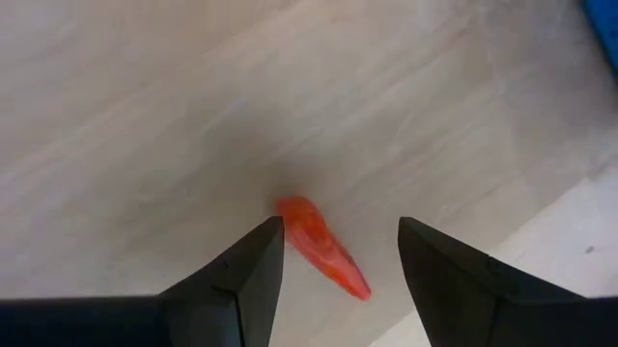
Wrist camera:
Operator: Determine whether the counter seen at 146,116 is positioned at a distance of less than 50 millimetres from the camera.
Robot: nope
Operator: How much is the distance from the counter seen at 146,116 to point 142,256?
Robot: 50 millimetres
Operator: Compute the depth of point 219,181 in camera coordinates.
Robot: 115 millimetres
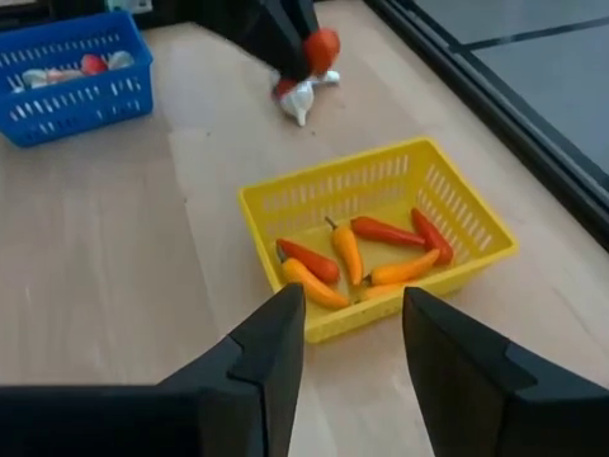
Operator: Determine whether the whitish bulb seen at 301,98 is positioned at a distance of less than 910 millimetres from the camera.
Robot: yep
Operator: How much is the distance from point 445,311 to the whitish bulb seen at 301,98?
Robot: 341 millimetres
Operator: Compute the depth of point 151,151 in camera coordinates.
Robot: 382 millimetres
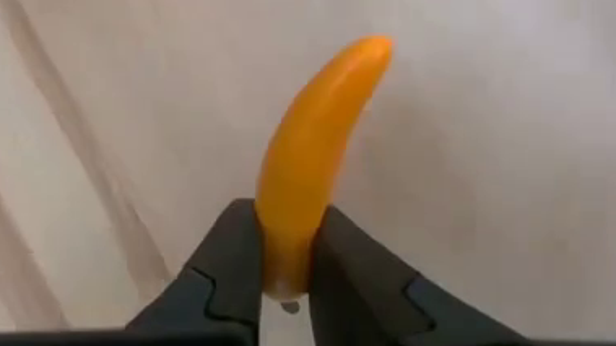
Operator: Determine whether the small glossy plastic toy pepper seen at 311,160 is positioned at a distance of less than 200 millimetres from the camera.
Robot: yep
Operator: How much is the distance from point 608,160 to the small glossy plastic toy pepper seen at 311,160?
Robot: 94 millimetres
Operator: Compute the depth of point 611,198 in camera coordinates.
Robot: 147 millimetres
